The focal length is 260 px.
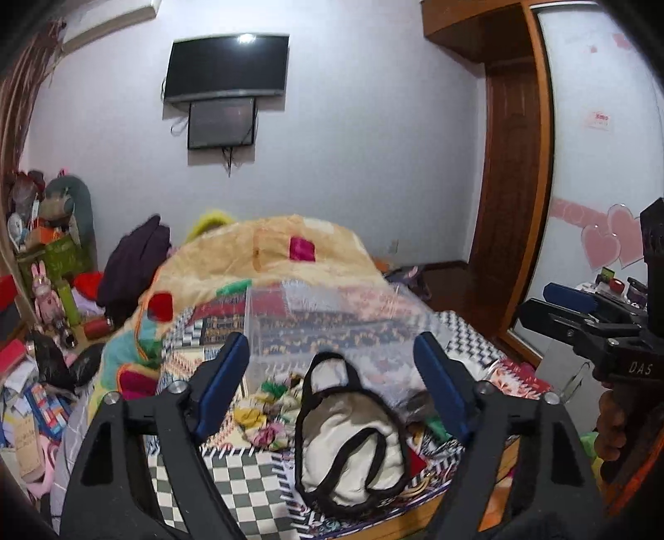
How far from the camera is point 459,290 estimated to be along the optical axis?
6.146 feet

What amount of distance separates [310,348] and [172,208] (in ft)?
4.709

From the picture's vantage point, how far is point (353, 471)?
0.152 metres

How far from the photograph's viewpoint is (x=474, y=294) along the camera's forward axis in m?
1.813

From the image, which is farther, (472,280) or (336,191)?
(472,280)

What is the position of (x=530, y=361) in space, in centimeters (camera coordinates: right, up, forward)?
(106.5, -50.1, 100.0)

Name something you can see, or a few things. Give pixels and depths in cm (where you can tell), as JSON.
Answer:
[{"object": "beige fleece blanket", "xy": [270, 258], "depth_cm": 75.7}, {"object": "clear plastic box", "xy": [332, 324]}, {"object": "wooden wardrobe", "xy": [519, 187], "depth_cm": 155.5}]

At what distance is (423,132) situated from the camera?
1660 mm

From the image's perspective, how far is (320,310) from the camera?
0.417 meters

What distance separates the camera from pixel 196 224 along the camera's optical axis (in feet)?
4.618

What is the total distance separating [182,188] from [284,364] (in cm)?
147.9

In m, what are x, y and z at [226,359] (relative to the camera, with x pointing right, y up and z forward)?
(-0.040, -0.035, 0.087)

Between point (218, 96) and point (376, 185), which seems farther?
point (376, 185)

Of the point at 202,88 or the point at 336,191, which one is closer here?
the point at 202,88

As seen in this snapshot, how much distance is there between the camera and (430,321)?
13.27 inches

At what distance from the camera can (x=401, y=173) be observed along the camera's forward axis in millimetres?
1742

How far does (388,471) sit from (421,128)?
2.024 metres

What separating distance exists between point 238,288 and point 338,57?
160.6cm
